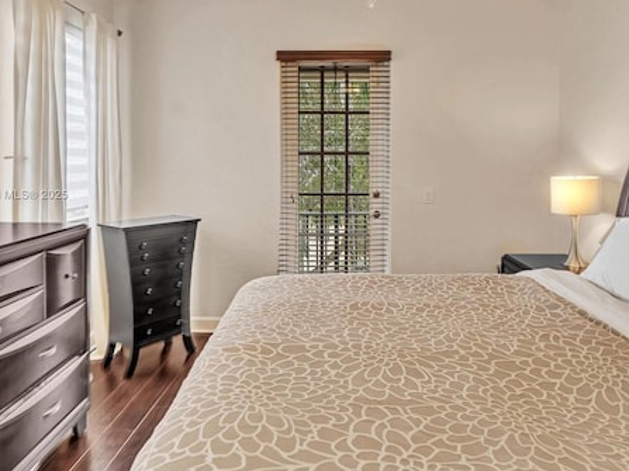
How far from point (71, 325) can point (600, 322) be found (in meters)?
2.21

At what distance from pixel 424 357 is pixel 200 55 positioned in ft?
10.2

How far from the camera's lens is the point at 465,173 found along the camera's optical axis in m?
3.70

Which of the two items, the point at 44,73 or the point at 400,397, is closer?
the point at 400,397

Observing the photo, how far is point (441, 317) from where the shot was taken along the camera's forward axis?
181 cm

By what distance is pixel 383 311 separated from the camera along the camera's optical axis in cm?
189

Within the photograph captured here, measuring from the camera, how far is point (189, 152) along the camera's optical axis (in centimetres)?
381

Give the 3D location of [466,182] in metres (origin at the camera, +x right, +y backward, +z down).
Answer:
(1.18, -3.71, -0.42)

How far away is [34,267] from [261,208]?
77.2 inches

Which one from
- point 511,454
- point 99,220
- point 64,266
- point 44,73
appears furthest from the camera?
point 99,220

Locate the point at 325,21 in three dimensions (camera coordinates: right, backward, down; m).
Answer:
(0.09, -3.61, -1.64)

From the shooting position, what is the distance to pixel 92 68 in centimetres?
326

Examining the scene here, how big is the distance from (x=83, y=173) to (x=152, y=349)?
4.35 feet

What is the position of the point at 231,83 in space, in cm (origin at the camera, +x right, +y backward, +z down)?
(-64, -372, -118)

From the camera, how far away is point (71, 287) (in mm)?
2312

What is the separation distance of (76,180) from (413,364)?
2.72 m

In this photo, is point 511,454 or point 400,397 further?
point 400,397

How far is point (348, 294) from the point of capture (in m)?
2.12

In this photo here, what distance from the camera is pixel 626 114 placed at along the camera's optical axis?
269cm

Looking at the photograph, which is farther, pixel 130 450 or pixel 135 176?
pixel 135 176

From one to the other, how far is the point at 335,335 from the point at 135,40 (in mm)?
3125

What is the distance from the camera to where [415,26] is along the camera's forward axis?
3.57 m

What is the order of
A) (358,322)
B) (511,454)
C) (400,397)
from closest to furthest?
(511,454), (400,397), (358,322)
